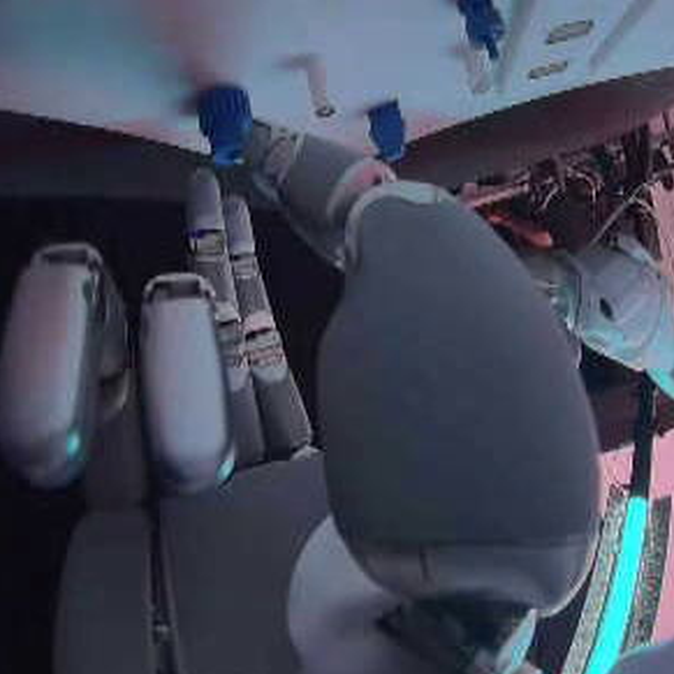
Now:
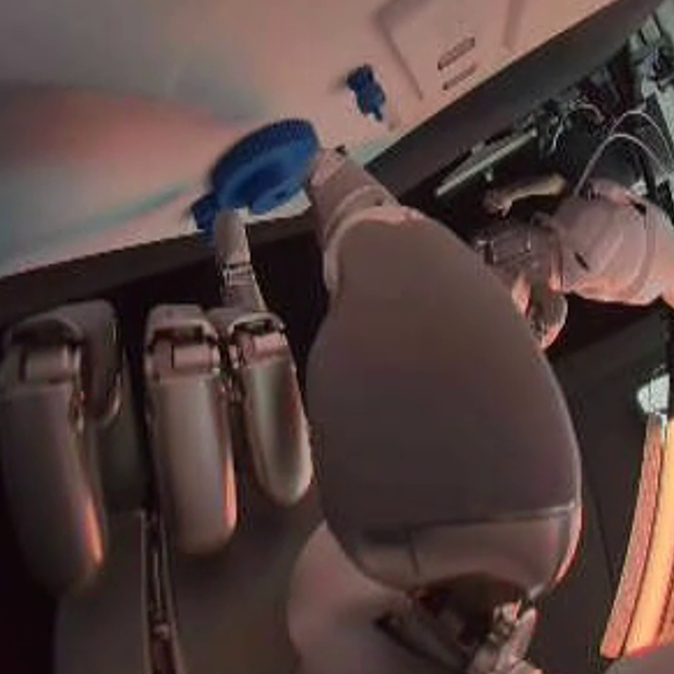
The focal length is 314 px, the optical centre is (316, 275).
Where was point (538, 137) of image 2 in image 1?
[530, 193]
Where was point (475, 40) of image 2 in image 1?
[591, 27]
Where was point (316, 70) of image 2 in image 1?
out of view
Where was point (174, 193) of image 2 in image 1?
[193, 48]
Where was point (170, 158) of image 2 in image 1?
out of view
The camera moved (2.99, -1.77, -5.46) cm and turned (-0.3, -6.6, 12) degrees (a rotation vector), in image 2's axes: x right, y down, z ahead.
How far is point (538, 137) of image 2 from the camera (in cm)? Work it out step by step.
Same point in image 1: (530, 193)
Lens distortion: too large to triangulate
Depth ≈ 122.0 cm
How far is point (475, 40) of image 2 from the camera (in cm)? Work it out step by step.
Same point in image 1: (591, 27)
Lens distortion: too large to triangulate
Depth ≈ 13.6 cm
